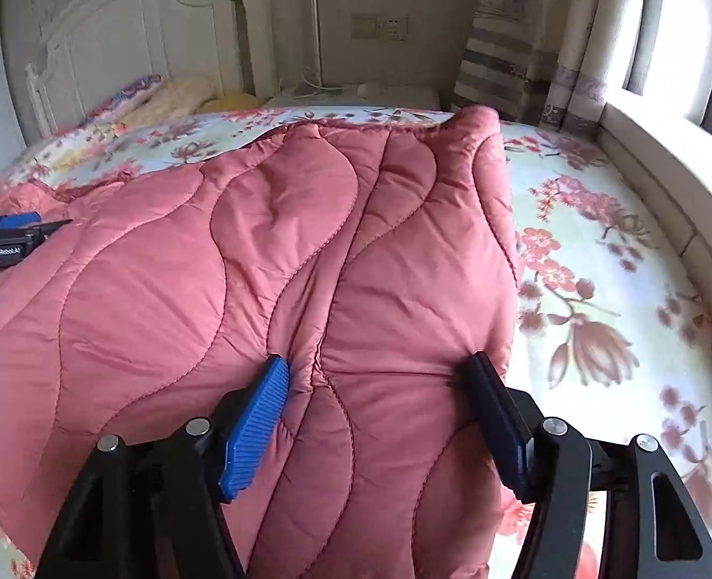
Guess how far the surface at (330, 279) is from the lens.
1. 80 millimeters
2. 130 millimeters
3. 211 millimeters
2.
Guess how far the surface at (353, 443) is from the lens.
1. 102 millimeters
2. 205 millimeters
1.
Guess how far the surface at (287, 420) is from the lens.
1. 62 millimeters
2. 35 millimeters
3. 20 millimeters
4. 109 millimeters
4.
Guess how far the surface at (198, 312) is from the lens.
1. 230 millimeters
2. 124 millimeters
2.
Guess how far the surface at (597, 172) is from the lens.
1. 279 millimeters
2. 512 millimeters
1.
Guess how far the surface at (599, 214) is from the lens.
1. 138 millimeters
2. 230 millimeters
2.
